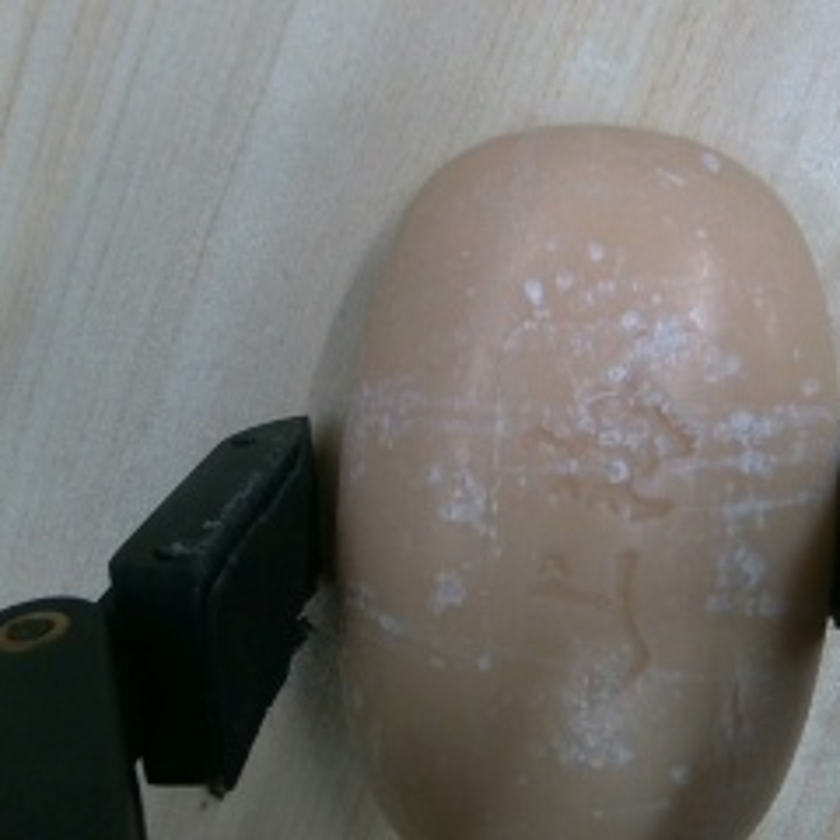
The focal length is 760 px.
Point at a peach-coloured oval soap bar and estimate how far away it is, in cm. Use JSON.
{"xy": [589, 481], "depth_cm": 7.1}
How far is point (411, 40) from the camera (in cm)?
10.5
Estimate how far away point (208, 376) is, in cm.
10.6
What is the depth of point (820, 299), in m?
0.082
